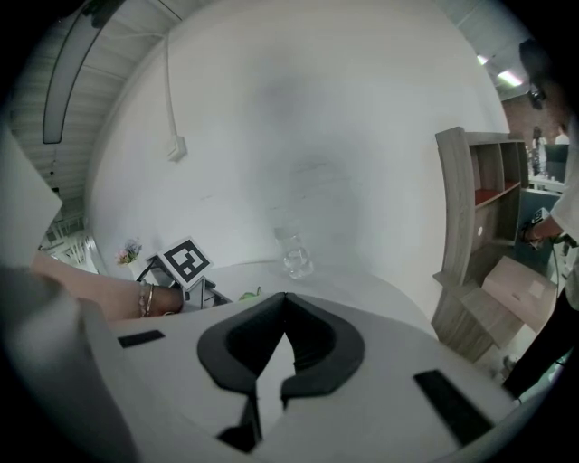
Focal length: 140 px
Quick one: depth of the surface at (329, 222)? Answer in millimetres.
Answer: 459
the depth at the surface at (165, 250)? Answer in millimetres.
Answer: 147
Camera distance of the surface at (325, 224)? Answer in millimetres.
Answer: 464
